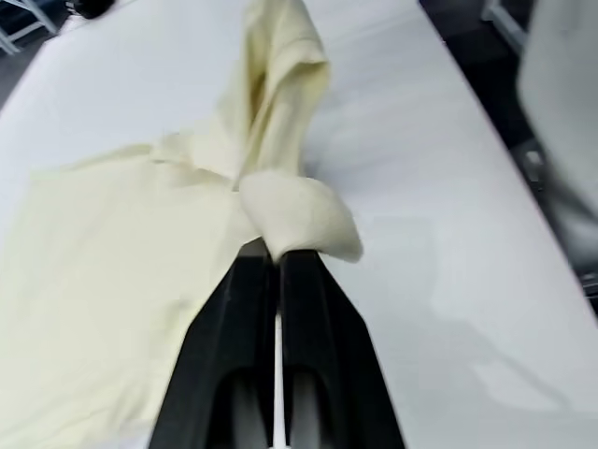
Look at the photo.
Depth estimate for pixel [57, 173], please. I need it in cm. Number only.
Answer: 40.7
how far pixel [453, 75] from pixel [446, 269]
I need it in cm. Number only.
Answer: 22.1
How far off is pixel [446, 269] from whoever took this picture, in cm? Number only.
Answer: 21.0
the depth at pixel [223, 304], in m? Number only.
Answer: 0.063
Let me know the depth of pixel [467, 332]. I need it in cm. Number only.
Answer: 18.8
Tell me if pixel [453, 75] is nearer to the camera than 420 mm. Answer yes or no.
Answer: Yes
